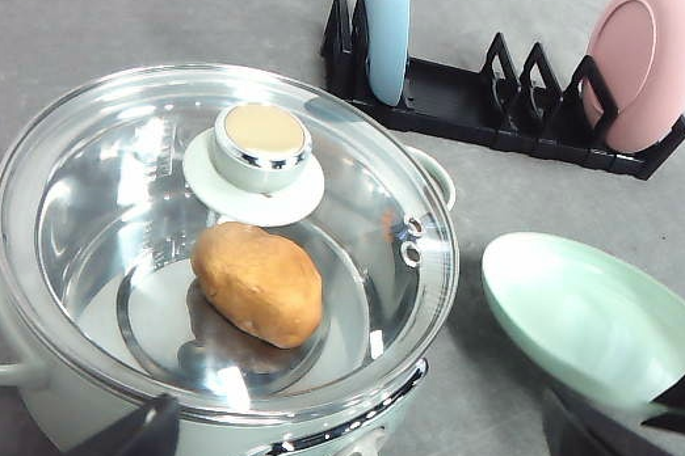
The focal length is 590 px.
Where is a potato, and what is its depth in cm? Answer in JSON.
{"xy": [257, 277], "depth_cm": 34.5}
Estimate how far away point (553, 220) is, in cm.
63.1
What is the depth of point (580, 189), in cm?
68.3
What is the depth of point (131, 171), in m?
0.37
